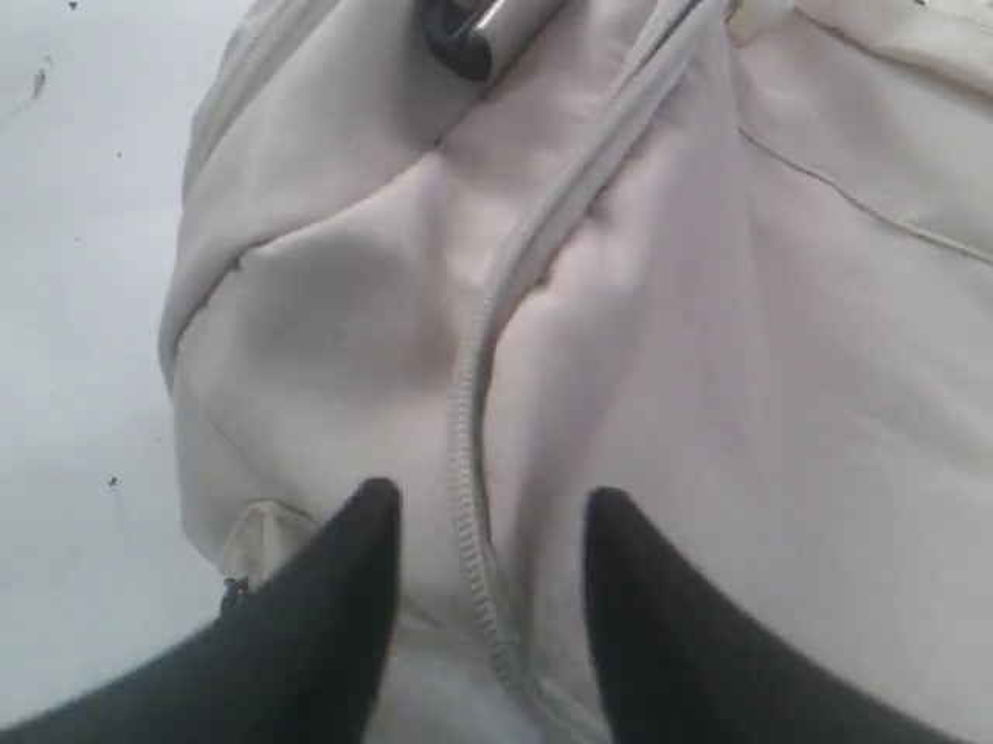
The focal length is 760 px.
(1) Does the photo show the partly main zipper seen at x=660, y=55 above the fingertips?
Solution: yes
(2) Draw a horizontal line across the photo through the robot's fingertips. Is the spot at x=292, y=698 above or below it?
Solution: below
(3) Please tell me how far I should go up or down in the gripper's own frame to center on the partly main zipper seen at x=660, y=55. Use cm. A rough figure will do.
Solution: 7 centimeters up
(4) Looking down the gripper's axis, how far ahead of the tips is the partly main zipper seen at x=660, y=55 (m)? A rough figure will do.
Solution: about 0.09 meters
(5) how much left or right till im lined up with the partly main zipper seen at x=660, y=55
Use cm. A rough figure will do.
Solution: 4 centimeters right
